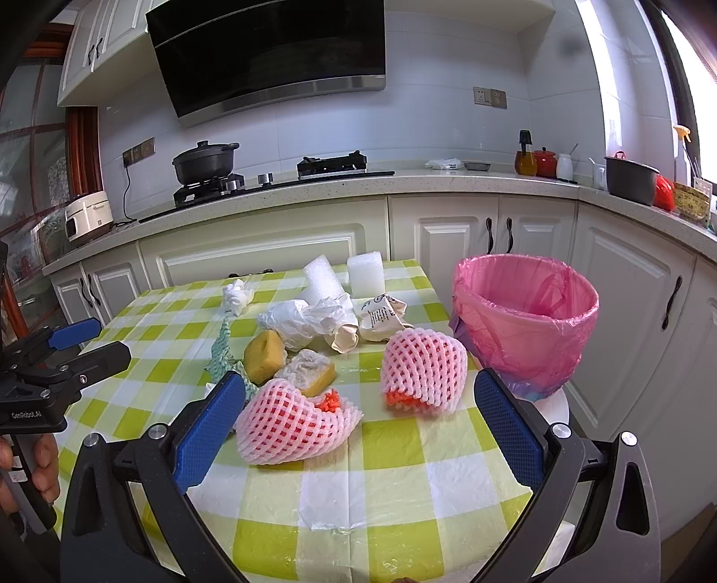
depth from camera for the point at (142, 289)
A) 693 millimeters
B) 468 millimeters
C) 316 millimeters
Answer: A) 693 millimeters
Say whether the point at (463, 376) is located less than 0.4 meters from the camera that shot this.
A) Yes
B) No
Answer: A) Yes
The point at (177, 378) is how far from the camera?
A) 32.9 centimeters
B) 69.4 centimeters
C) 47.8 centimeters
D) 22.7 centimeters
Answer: A) 32.9 centimeters
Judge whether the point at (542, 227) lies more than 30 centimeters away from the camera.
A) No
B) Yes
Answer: B) Yes
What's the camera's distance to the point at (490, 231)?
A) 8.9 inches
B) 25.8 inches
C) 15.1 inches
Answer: B) 25.8 inches
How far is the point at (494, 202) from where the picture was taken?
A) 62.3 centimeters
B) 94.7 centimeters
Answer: A) 62.3 centimeters
